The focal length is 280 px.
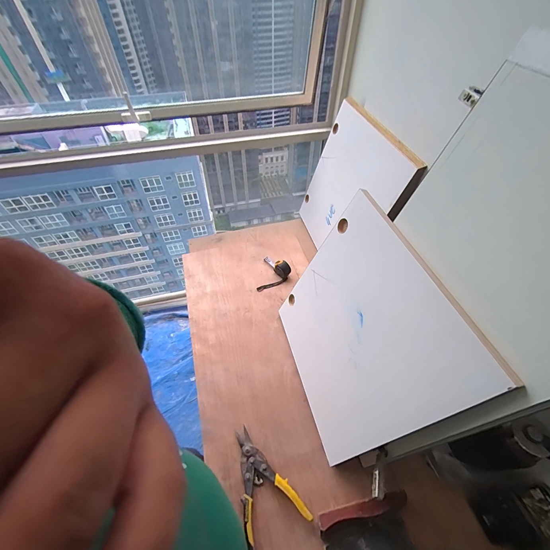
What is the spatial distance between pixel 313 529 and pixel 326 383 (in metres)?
0.30

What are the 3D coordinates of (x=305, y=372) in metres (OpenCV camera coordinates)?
(0.086, 0.275, 0.794)

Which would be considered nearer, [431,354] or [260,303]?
[431,354]

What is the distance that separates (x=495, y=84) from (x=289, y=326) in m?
0.68

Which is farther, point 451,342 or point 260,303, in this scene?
point 260,303

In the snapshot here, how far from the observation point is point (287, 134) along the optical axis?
111.8 cm

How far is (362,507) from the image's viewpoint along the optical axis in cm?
57.8

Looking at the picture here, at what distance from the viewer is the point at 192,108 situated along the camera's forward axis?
3.705ft

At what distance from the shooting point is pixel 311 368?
0.79 m

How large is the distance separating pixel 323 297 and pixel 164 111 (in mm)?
996

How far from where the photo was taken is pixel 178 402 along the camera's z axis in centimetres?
136.9

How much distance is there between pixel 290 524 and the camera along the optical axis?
1.962 ft

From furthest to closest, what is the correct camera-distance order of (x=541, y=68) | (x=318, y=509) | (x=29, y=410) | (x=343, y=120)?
1. (x=343, y=120)
2. (x=318, y=509)
3. (x=541, y=68)
4. (x=29, y=410)

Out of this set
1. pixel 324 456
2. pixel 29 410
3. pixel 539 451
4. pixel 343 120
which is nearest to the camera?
pixel 29 410

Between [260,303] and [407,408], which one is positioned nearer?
[407,408]

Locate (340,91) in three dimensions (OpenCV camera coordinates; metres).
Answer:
(0.233, -0.658, 1.005)

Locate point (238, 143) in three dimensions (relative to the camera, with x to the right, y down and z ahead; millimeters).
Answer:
(-143, -512, 1093)

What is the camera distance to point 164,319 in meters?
1.67

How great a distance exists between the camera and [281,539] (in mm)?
584

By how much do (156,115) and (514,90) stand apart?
1.19 meters

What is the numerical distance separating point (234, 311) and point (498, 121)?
0.79 m

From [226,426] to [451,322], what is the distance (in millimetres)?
591

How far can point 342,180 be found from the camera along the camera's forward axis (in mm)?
1071
